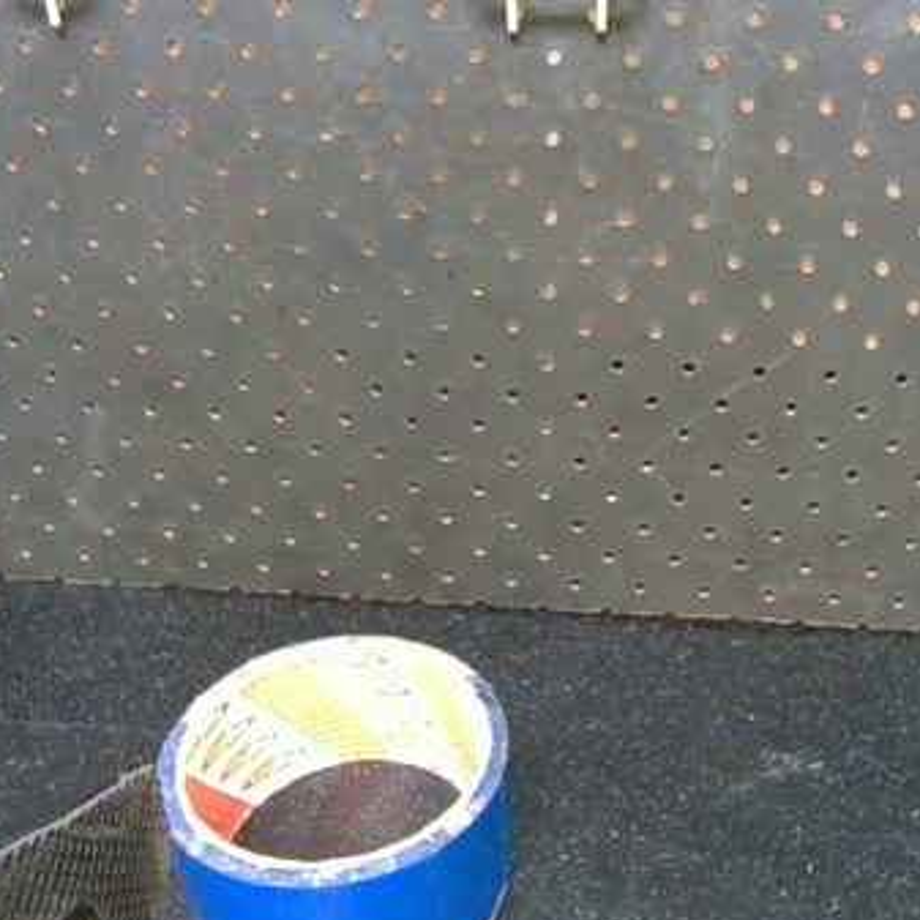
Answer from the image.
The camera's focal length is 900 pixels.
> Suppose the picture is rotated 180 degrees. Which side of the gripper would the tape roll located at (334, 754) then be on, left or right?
right
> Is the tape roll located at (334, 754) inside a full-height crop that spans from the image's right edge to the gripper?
no
